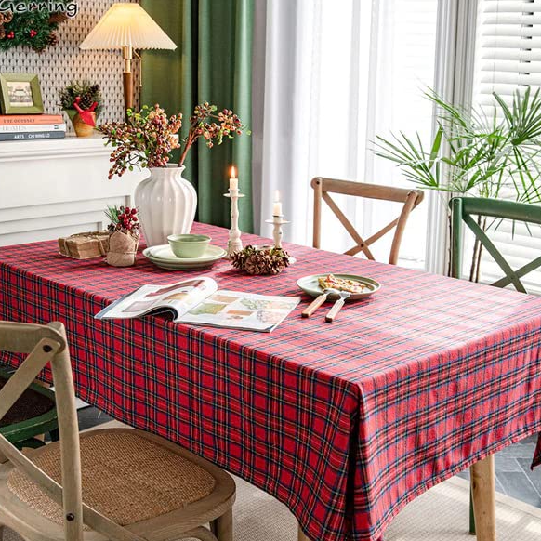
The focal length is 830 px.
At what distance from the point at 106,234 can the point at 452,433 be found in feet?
4.19

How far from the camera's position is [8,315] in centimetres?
238

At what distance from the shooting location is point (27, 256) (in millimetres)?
2479

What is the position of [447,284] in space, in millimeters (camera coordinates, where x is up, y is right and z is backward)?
(-39, 477, -2223)

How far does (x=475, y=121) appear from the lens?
326 cm

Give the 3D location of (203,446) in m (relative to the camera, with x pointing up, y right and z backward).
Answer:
(-0.38, -0.15, -1.80)

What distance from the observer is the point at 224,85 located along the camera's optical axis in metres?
4.01

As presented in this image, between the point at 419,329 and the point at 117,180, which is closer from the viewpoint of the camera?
the point at 419,329

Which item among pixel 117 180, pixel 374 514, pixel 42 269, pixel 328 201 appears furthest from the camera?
pixel 117 180

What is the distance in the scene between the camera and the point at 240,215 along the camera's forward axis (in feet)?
13.1

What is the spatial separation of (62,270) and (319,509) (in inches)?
43.9

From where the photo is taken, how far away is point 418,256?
367cm

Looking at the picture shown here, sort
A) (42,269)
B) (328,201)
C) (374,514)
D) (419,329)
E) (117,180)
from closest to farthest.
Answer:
(374,514) < (419,329) < (42,269) < (328,201) < (117,180)

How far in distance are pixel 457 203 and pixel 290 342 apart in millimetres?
1136

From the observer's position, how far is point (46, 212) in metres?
3.53

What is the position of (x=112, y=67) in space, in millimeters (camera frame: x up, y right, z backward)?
(1000, -781, -4082)

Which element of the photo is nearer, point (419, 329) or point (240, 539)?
point (419, 329)

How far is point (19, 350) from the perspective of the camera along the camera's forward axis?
145cm

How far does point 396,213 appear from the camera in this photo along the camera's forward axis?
363cm

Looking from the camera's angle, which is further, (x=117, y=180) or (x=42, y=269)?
(x=117, y=180)

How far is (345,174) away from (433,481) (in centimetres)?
221

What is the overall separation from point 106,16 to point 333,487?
2694mm

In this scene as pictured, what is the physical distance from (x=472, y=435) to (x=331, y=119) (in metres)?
2.22
